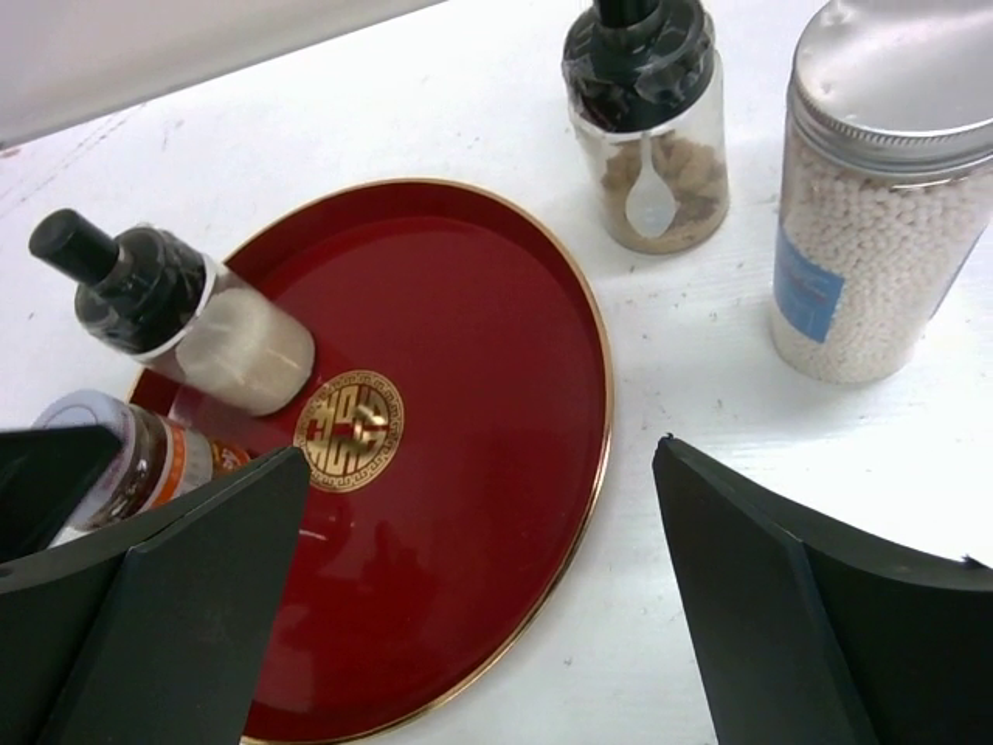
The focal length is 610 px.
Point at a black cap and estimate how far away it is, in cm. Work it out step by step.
Position in the image: (67, 241)
Edge pixels: (61, 270), (89, 223)
Size in pixels = sqrt((89 - 61)**2 + (270 - 223)**2) = 55 px
Actual size ~ 2.3 cm
Depth = focal length * actual size / size in pixels = 610 * 2.3 / 55 = 25.5 cm
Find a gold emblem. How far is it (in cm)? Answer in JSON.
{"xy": [349, 426], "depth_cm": 33.8}
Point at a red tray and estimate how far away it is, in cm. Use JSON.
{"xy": [450, 314], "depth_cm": 34.3}
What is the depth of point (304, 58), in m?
0.506
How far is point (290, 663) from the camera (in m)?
0.294
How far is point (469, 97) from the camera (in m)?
0.415
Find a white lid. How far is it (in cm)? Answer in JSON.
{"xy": [84, 407], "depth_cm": 27.3}
